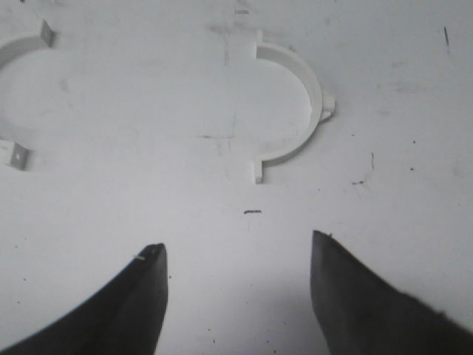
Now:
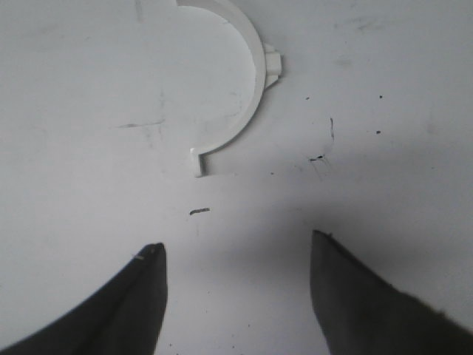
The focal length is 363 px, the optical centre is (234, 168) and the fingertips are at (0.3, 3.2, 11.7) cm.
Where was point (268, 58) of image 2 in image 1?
[324, 98]
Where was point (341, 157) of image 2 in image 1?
[379, 185]
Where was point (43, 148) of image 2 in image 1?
[132, 146]
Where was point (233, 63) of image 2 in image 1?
[294, 102]
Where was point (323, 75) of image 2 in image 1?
[367, 119]
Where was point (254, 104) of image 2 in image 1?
[310, 131]
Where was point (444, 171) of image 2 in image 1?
[469, 210]
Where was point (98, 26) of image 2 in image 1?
[192, 63]
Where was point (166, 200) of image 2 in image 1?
[225, 198]
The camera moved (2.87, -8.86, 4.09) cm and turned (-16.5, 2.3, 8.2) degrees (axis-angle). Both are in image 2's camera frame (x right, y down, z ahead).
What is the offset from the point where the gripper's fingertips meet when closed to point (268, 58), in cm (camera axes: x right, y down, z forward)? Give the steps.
In image 1: (324, 98)
Lens distortion: small
Corrected for the turn = (324, 98) rotated by (16.5, -2.3, -8.2) degrees = (298, -32)
Parallax in y = -32 − 58 = -90 px
Pixels from centre = -32 − 168 = -200 px
Depth = (focal length × move down − pixels from centre × move ahead) / parallax = (363 × (-8.86) − (-200) × 4.09) / (-90) = (-3216.18 − (-818)) / (-90) = -2398.18 / (-90) = 26.6 cm
Right of the camera = (x − centre x) × depth / focal length = (268 − 234) × 26.6 / 363 = 2.5 cm
Down from the camera = (y − centre y) × depth / focal length = (58 − 168) × 26.6 / 363 = -8.1 cm
From the fingertips = (right, down, depth) − fingertips = (2.5, -8.1, 26.6) − (0.3, 3.2, 11.7) = (2.2, -11.3, 14.9) cm
Between the fingers? no
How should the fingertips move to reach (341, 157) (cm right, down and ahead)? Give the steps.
In image 1: (379, 185)
Lens distortion: small
Corrected for the turn = (379, 185) rotated by (16.5, -2.3, -8.2) degrees = (361, 59)
Parallax in y = 59 − 157 = -98 px
Pixels from centre = 59 − 168 = -109 px
Depth = (focal length × move down − pixels from centre × move ahead) / parallax = (363 × (-8.86) − (-109) × 4.09) / (-98) = (-3216.18 − (-445.81)) / (-98) = -2770.37 / (-98) = 28.3 cm
Right of the camera = (x − centre x) × depth / focal length = (341 − 234) × 28.3 / 363 = 8.3 cm
Down from the camera = (y − centre y) × depth / focal length = (157 − 168) × 28.3 / 363 = -0.9 cm
From the fingertips = (right, down, depth) − fingertips = (8.3, -0.9, 28.3) − (0.3, 3.2, 11.7) = (8.0, -4.1, 16.6) cm
Between the fingers? no
